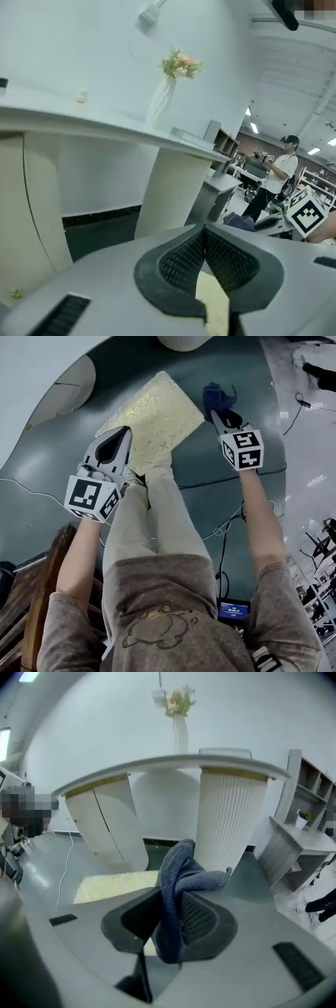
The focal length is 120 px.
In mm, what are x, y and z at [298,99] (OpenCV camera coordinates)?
(2728, -1574, 1494)

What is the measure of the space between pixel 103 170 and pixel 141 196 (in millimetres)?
414

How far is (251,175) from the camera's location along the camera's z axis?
10.447ft

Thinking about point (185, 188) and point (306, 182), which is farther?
point (306, 182)

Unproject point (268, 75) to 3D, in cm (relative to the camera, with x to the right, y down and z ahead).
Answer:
(184.2, -189.1, 151.4)

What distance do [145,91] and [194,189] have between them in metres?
0.617

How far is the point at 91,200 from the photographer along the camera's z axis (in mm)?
777

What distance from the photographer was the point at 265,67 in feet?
4.554

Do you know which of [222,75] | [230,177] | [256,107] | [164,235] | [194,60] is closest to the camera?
[164,235]

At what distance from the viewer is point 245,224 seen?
10.55 inches

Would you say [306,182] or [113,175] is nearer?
[113,175]

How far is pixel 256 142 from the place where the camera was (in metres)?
4.238

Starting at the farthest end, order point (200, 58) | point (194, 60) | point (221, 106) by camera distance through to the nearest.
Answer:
point (221, 106)
point (200, 58)
point (194, 60)

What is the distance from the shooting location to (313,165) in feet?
9.580

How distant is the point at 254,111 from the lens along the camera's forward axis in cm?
341.9

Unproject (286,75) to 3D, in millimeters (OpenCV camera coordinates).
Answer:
(2000, -1749, 1202)

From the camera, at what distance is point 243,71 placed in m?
1.107

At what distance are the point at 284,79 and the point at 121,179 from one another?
305.0cm

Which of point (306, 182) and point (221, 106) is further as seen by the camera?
point (306, 182)

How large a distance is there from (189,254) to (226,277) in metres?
0.033

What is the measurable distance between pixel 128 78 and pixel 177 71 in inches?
13.70

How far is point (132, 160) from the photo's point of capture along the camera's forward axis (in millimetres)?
856

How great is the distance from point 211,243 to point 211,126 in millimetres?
1268
